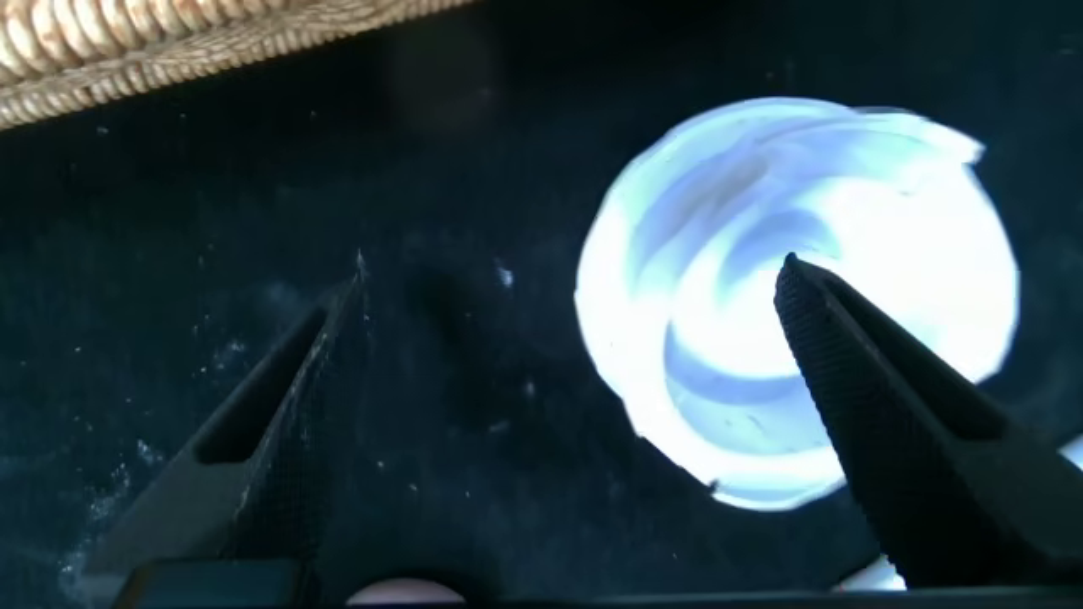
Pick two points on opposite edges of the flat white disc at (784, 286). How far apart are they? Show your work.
Real span ~ 12.5 cm
Edges: (625, 402), (978, 145)
Span in the image = sqrt((978 - 625)**2 + (402 - 145)**2) = 437 px
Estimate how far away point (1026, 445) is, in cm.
7.3
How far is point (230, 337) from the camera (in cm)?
15.4
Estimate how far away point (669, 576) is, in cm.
20.5
